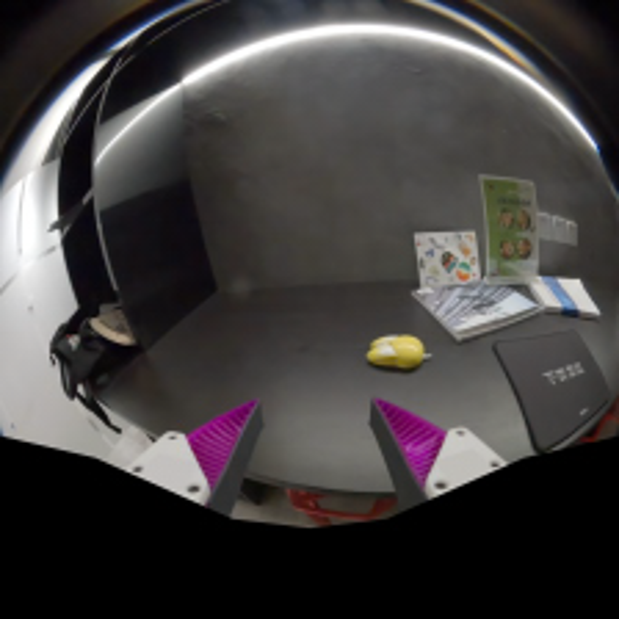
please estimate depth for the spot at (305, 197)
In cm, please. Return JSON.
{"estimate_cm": 66.1}
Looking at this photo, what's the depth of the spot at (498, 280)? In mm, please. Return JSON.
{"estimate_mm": 540}
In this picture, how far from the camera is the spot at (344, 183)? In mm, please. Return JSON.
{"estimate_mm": 618}
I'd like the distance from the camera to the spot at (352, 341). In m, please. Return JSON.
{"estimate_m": 0.465}
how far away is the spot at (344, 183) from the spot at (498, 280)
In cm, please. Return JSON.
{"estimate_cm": 53.5}
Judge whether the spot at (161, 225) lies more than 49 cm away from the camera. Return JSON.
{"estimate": true}
